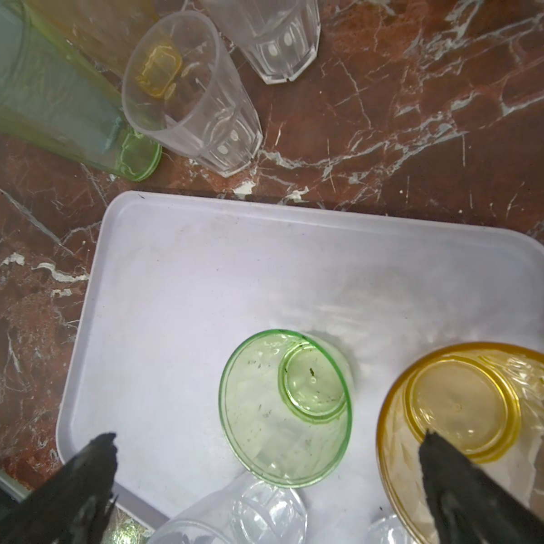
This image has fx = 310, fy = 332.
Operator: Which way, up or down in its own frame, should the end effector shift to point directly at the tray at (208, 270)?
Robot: Go down.
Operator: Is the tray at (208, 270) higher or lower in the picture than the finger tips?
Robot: The tray at (208, 270) is higher in the picture.
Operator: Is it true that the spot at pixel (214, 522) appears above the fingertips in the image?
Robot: No.
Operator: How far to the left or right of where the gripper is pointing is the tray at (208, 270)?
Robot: Best guess: 5 cm left.
